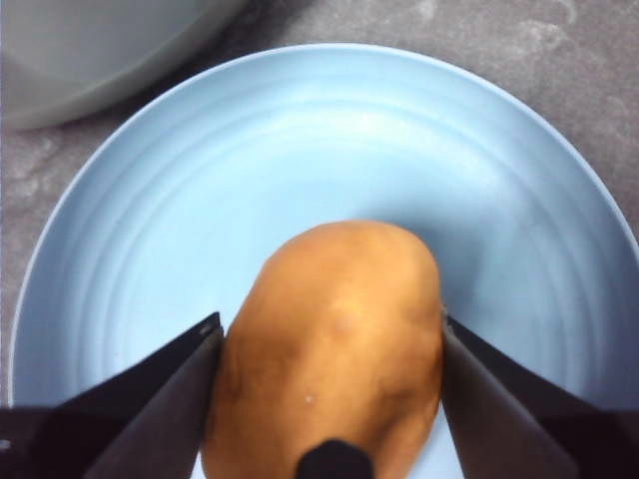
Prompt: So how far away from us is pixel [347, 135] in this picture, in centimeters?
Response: 16.9cm

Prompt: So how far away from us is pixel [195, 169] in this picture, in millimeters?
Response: 172mm

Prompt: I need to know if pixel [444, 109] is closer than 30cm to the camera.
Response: Yes

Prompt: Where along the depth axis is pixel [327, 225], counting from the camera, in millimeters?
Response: 129mm

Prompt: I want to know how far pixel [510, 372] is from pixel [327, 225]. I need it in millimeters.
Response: 60mm

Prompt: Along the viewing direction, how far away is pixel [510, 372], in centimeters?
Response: 9.6cm

